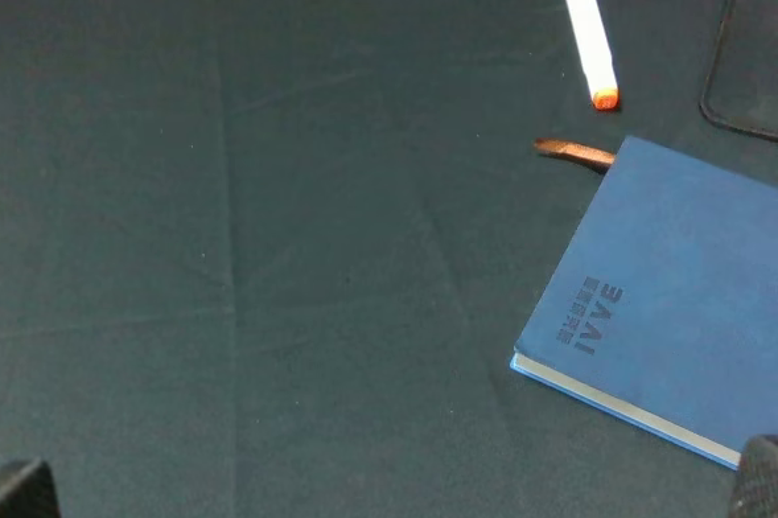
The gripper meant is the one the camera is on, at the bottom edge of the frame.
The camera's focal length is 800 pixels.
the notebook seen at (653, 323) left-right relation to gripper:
right
